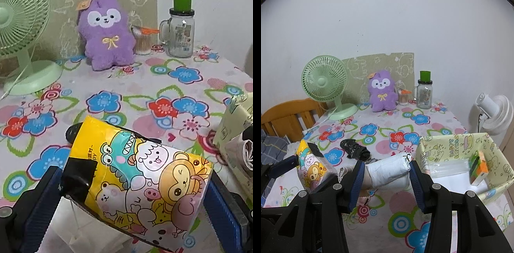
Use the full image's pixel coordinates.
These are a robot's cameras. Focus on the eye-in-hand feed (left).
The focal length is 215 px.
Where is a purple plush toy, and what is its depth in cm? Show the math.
Location: (107, 33)
Edges: (82, 38), (128, 26)
Apparent size = √((128 − 82)² + (38 − 26)²) = 48 px
Actual size ≈ 12.9 cm
Depth = focal length × actual size ÷ apparent size = 215 × 12.9 ÷ 48 = 57.8 cm
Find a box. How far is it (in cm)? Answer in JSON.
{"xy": [243, 120], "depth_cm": 23.5}
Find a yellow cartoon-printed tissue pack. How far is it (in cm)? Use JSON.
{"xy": [145, 183], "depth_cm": 9.6}
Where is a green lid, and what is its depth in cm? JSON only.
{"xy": [182, 2], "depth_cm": 51.7}
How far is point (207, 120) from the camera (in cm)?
37.9
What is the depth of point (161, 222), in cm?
9.2
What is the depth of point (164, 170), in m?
0.098
